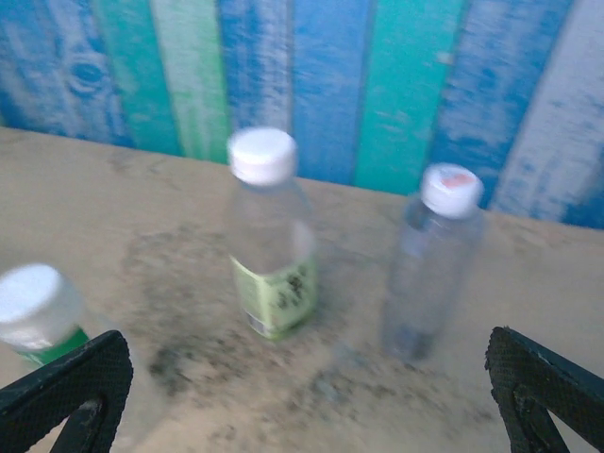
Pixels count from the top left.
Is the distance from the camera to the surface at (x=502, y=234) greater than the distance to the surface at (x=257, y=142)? yep
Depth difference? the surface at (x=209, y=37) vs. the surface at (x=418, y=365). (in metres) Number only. 0.146
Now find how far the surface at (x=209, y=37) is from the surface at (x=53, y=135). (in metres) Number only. 0.397
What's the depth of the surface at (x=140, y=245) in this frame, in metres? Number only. 0.442
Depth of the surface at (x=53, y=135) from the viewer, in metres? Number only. 0.671
